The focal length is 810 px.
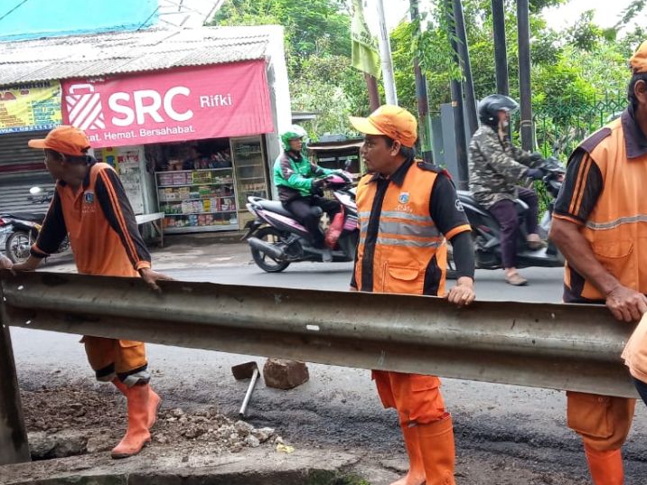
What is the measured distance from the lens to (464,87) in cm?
1114

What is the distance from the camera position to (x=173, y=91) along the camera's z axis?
13.6 metres

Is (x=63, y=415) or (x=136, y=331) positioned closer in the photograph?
(x=136, y=331)

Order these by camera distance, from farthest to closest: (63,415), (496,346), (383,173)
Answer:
(63,415)
(383,173)
(496,346)

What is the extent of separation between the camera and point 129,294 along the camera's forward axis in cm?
375

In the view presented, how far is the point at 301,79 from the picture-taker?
28.8m

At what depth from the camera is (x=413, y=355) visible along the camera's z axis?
2.94m

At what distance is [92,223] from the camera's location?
4.13 meters

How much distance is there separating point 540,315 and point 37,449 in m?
2.73

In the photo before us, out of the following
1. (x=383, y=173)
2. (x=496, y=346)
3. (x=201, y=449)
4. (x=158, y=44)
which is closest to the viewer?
(x=496, y=346)

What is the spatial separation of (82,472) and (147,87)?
10.7 meters

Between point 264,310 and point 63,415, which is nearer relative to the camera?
point 264,310

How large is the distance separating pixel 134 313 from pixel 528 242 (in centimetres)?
469

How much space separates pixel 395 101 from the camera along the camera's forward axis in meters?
12.1

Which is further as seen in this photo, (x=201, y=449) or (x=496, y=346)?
(x=201, y=449)

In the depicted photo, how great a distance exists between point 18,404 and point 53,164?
3.75 feet

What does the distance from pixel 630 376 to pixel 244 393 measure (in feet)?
9.57

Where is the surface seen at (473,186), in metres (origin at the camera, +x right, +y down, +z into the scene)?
(1.41, -0.53, 7.56)

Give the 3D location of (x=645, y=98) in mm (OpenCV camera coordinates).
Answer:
(1090, -487, 2658)

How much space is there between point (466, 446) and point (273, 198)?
11.2m

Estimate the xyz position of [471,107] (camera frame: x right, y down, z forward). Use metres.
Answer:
(2.01, -1.83, 10.87)

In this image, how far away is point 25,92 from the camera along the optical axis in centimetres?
1424

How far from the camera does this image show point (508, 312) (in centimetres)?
271
